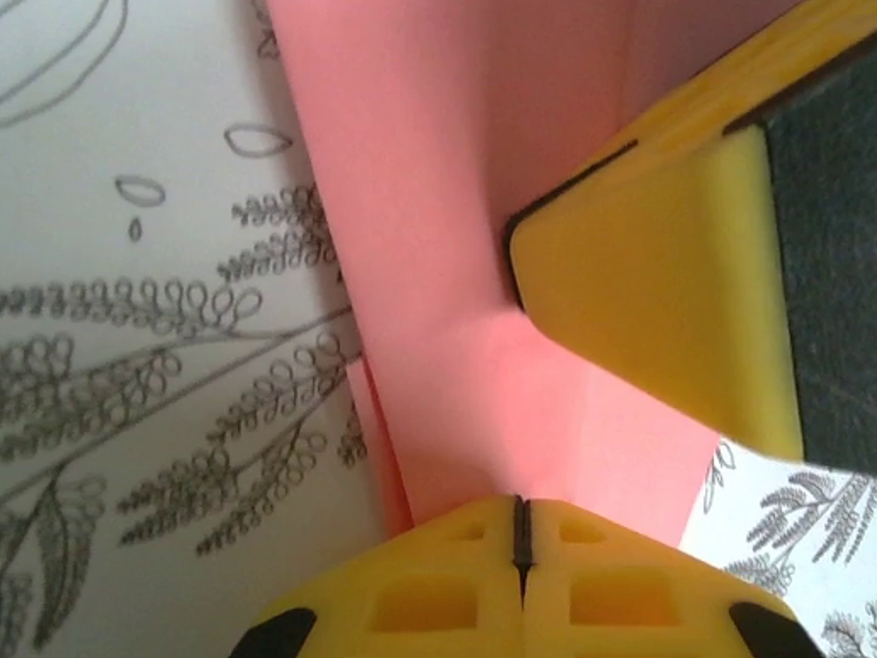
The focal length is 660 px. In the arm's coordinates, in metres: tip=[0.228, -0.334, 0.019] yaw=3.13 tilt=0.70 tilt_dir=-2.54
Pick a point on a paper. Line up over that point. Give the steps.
Paper: pixel (471, 85)
Where the gripper would land: (506, 522)
Gap right in the picture: about -0.006 m
Gap up in the picture: about 0.061 m
Picture right, in the arm's axes = (cos(yaw), sin(yaw)) = (cos(3.13), sin(3.13)) = (-1.000, 0.012)
Picture up, in the arm's axes = (-sin(yaw), cos(yaw)) = (-0.012, -1.000)
Move = gap right * picture right + gap up * picture up = -0.006 * (-1.000, 0.012) + 0.061 * (-0.012, -1.000) = (0.005, -0.061) m
New position = tip + move = (0.228, -0.334) + (0.005, -0.061) = (0.233, -0.395) m
Length of the move = sqrt(0.005^2 + (-0.061)^2) = 0.061 m
Already lined up (within 0.02 m)? 0.061 >= 0.02, so no
